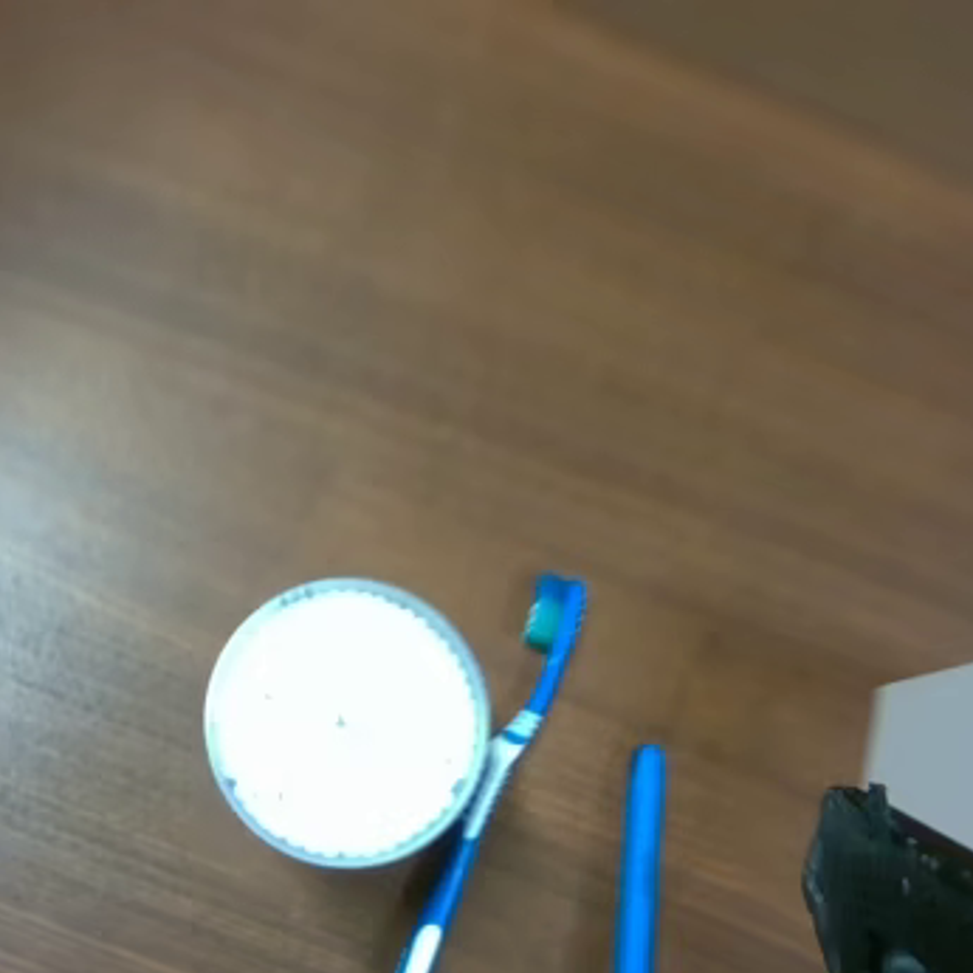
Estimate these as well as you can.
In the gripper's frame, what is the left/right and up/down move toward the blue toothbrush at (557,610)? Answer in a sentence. The in-plane displacement from the gripper axis to the blue toothbrush at (557,610) amounts to 68 mm to the right and 119 mm down.
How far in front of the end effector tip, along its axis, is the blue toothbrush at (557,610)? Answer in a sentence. The forward offset of the blue toothbrush at (557,610) from the gripper's fingertips along the approach axis is 231 mm.
